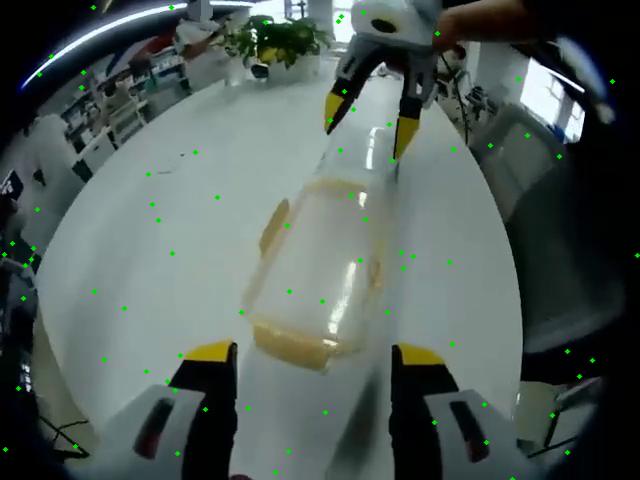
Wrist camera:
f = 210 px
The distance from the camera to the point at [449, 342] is 14.8 cm.
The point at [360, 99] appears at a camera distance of 46.1 cm.
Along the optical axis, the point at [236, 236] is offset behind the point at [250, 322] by 5.1 cm.
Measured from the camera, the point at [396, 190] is 25.0 cm away.
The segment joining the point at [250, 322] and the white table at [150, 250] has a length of 18.0 cm.
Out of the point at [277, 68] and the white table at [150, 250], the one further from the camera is the point at [277, 68].
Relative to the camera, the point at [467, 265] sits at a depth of 18.8 cm.
